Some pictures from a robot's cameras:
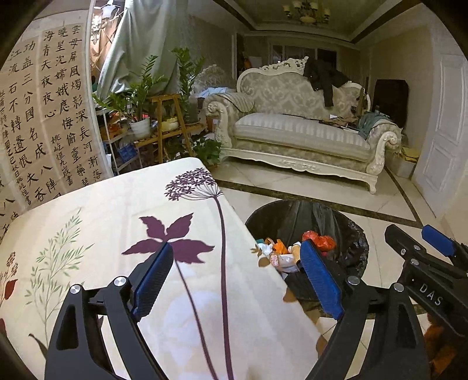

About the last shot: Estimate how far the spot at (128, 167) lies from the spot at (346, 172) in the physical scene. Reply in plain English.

192 cm or so.

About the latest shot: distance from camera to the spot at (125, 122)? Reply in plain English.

Somewhere near 116 cm.

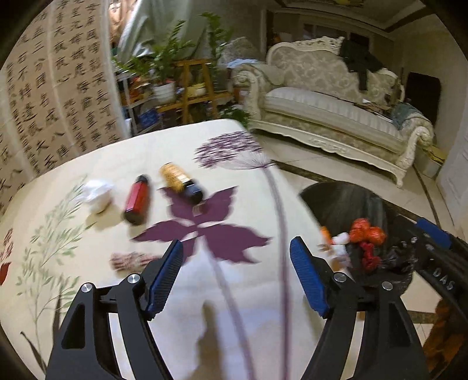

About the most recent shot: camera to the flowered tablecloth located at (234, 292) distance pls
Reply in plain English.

The flowered tablecloth located at (234, 292) sits about 13 cm away.

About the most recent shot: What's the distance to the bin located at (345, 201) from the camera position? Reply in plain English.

I'd say 34 cm.

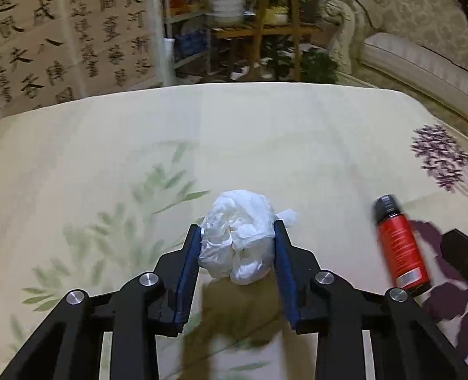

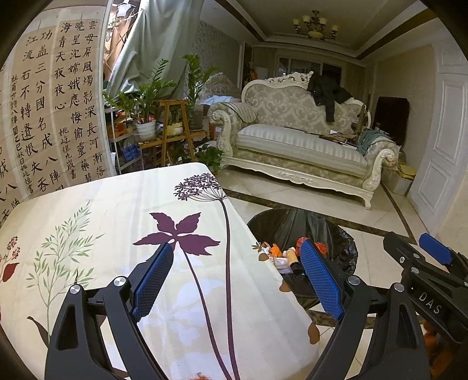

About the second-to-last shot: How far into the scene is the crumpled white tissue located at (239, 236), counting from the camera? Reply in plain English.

The crumpled white tissue located at (239, 236) sits about 10 cm away.

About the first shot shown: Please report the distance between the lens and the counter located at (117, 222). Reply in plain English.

The camera is 27 cm from the counter located at (117, 222).

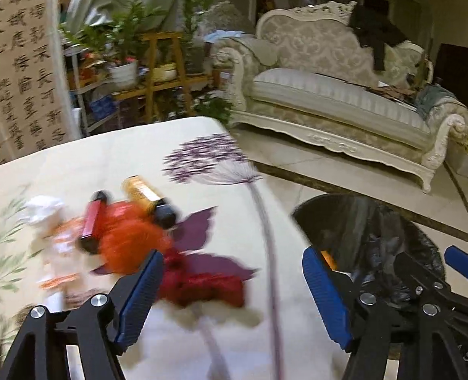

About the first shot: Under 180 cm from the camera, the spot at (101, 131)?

Yes.

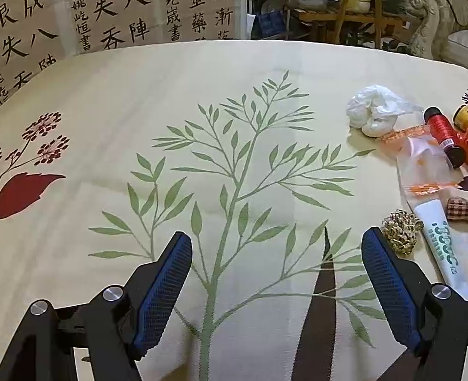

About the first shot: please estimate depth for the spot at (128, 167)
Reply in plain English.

That's 133 cm.

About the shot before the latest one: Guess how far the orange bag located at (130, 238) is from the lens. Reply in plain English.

Estimated at 15 cm.

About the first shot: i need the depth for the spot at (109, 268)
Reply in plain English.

The depth is 19 cm.

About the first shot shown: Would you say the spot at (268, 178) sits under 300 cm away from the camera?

Yes.

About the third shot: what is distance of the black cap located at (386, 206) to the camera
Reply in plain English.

It's roughly 14 cm from the lens.

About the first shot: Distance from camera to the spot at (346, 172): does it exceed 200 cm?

No.

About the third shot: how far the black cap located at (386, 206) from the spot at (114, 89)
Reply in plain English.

roughly 88 cm

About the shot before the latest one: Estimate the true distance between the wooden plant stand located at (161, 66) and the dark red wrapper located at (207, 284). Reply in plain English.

roughly 120 cm

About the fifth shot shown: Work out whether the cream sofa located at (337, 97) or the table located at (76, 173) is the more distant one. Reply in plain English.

The cream sofa sits farther back.

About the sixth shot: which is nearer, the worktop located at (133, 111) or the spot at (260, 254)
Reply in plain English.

Going with the spot at (260, 254).

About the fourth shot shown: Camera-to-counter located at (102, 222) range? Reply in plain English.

28 cm.

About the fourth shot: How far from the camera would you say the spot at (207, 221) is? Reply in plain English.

Maybe 31 cm.

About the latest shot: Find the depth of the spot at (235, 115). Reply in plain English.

24 cm or so.

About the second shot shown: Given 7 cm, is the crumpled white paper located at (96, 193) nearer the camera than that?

No.

